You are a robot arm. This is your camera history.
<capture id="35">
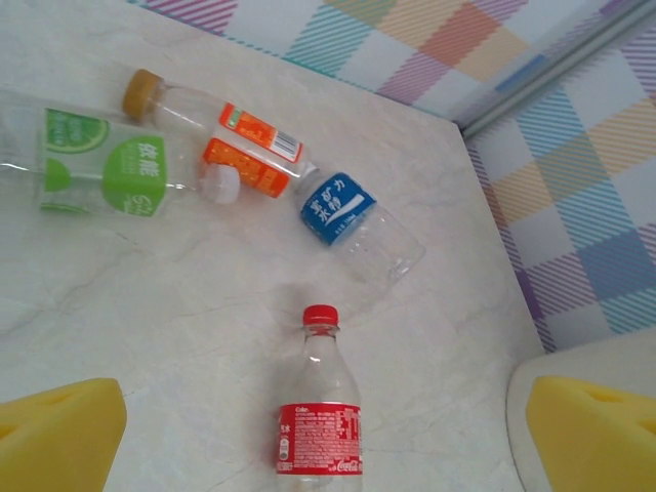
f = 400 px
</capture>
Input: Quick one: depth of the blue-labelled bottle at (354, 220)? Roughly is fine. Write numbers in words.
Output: thirty-eight centimetres
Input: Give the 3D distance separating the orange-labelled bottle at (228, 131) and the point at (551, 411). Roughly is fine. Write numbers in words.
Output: thirty-one centimetres
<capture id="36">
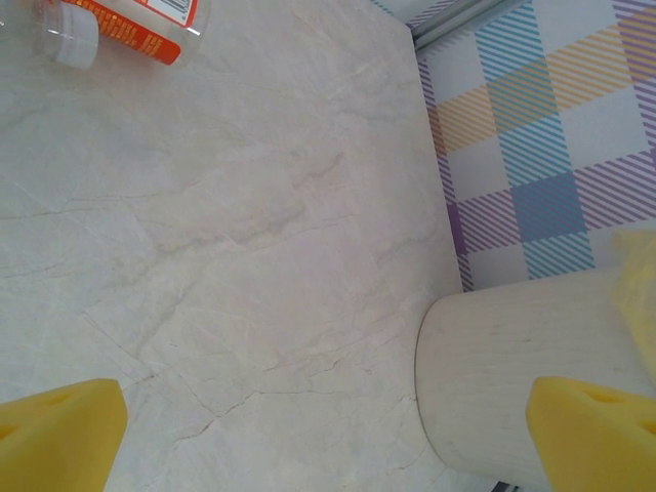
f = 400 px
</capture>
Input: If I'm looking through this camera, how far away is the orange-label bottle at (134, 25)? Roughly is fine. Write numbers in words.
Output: twenty-four centimetres
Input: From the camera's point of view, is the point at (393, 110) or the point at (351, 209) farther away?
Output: the point at (393, 110)
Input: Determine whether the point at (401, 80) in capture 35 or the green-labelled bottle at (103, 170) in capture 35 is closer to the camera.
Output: the green-labelled bottle at (103, 170) in capture 35
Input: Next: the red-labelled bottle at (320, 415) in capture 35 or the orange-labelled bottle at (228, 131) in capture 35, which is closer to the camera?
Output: the red-labelled bottle
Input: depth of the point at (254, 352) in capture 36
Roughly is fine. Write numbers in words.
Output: thirty-one centimetres
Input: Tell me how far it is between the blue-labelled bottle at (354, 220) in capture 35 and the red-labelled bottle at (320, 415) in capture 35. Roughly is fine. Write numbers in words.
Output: eighteen centimetres
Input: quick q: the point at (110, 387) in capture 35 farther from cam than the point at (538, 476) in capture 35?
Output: no
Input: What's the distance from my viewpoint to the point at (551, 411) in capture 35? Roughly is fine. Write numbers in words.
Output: eight centimetres
